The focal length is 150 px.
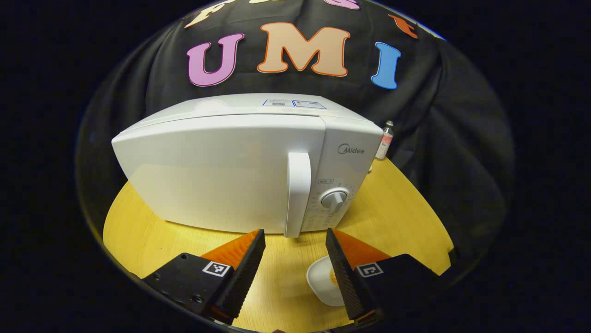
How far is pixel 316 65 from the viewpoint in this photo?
42.6 cm

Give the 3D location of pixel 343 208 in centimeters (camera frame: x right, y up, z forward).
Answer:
(7.5, -6.9, 21.5)

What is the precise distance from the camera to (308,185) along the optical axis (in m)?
0.132

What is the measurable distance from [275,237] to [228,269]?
8.48 inches

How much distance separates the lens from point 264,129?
120 mm

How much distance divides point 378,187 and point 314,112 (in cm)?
35.0

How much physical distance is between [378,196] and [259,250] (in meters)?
0.353

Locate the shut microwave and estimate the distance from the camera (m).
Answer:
(240, 166), 0.144 m

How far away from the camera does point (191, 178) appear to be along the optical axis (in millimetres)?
147

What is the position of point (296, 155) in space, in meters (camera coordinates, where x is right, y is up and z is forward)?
(0.001, 0.015, 0.137)

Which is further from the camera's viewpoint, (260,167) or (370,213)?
(370,213)

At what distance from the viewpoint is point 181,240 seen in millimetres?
210

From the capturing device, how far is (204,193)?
16.7 cm

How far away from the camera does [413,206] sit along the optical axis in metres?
0.319

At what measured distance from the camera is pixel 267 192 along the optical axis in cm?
17.3

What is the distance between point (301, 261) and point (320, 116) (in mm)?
262

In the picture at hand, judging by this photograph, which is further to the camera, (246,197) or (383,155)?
(383,155)

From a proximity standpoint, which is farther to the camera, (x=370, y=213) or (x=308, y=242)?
(x=370, y=213)
